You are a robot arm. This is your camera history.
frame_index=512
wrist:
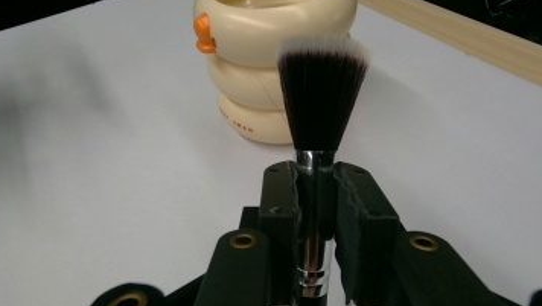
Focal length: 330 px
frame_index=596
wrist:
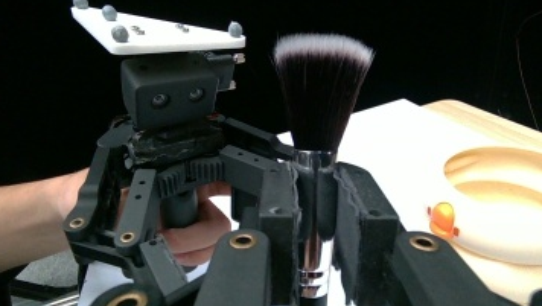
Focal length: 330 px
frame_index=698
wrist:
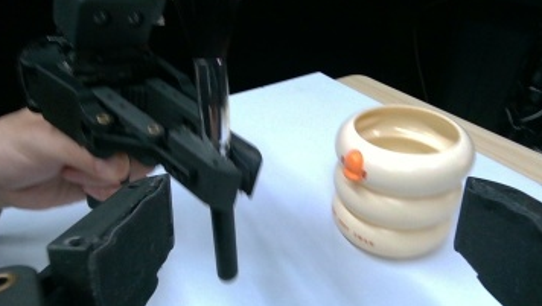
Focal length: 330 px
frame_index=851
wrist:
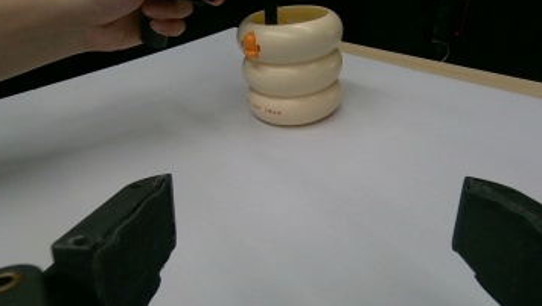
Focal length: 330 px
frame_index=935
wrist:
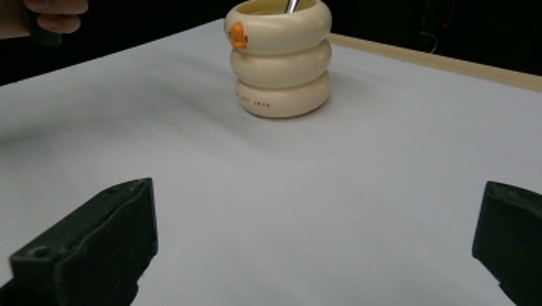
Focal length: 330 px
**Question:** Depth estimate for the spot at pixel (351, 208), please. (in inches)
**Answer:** 9 inches

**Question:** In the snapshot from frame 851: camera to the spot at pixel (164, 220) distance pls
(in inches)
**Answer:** 3 inches

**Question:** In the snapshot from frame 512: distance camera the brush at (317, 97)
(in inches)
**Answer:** 3 inches

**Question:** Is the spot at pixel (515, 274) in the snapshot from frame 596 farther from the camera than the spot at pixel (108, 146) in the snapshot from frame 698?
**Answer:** Yes

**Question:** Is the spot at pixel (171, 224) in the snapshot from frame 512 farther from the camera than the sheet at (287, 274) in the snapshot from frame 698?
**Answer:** No

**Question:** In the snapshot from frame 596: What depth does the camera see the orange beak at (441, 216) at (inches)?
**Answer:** 8 inches

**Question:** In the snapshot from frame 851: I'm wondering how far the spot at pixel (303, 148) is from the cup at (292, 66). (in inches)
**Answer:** 3 inches

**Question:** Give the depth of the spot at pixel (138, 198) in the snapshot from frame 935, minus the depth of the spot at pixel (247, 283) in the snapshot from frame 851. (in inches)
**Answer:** -5 inches

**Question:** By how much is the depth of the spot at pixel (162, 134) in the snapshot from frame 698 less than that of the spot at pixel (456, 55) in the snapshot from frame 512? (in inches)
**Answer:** 6 inches

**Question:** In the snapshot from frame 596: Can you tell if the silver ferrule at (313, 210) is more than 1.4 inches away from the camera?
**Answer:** Yes

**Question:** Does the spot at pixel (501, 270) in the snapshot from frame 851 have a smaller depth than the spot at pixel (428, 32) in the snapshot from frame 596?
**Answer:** Yes

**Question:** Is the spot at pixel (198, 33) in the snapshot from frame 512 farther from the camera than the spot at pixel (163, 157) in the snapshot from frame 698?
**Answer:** Yes

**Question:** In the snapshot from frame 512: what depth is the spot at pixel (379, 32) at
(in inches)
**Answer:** 13 inches

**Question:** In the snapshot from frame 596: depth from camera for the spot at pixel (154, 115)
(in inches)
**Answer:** 7 inches

